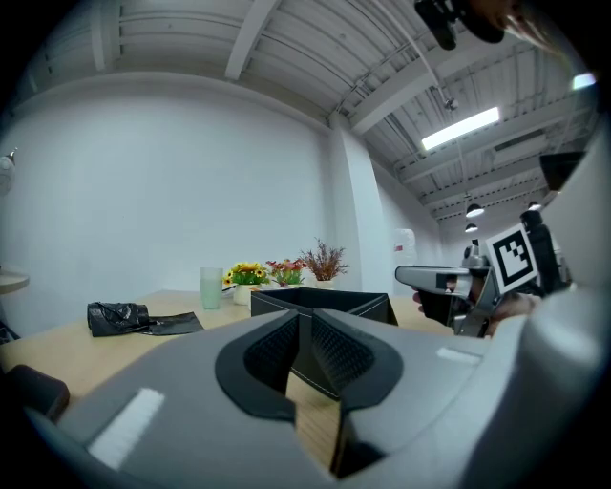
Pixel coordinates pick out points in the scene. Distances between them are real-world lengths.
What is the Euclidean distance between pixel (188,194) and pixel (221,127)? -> Roughly 663 millimeters.
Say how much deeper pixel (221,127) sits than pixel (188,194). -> Roughly 147 millimeters.
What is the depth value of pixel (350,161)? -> Roughly 1362 millimeters.
